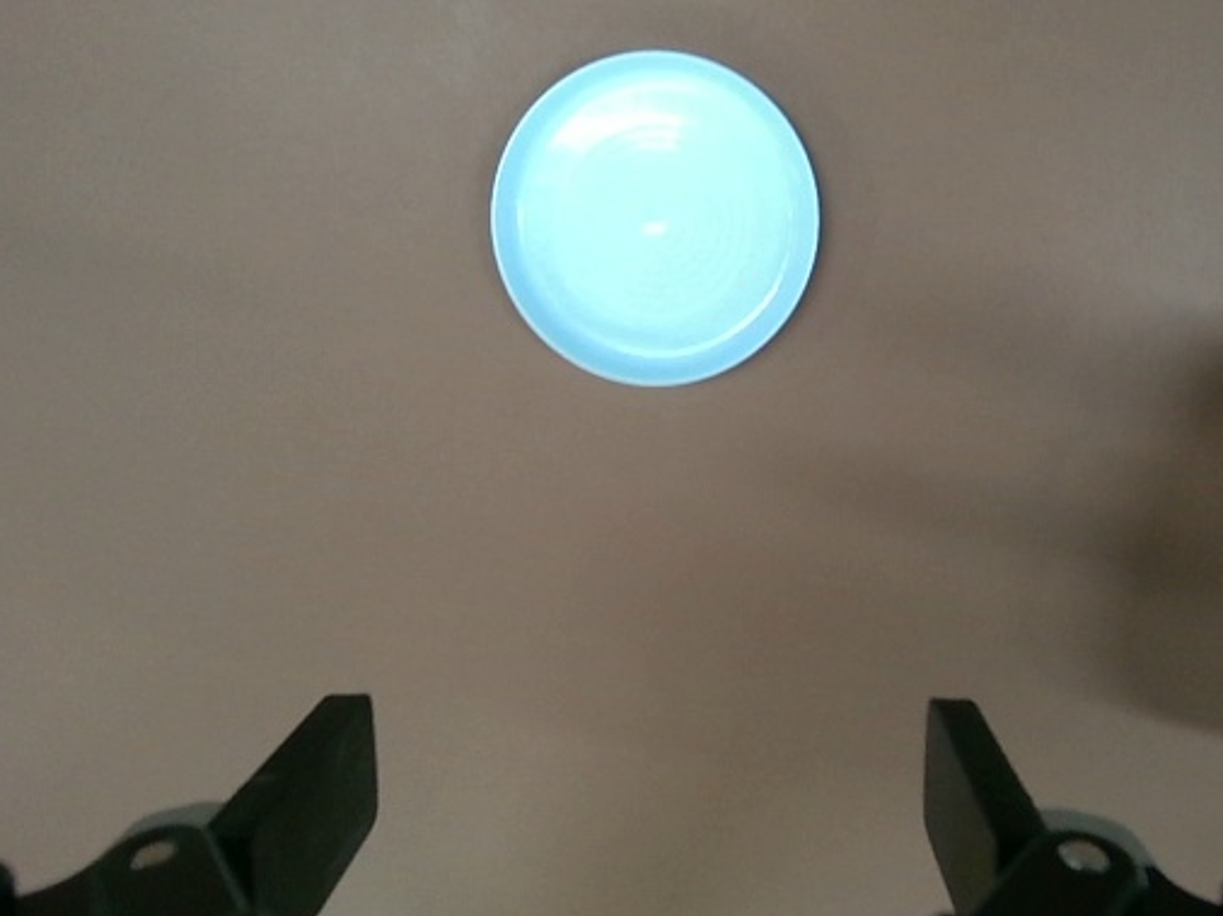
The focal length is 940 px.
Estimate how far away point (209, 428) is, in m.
0.587
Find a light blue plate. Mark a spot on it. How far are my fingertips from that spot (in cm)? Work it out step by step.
Where the fingertips would meet: at (649, 751), depth ≈ 16.4 cm
Light blue plate: at (656, 204), depth ≈ 53.8 cm
Forward = object depth − fingertip depth = 53.8 − 16.4 = 37.4 cm
Right of the fingertips ≈ -2.0 cm
Down from the fingertips ≈ -17.3 cm
Distance = √(forward² + right² + down²) = √(37.4² + (-2.0)² + (-17.3)²) = 41.3 cm
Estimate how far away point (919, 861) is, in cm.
62.6
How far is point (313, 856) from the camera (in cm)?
12.8
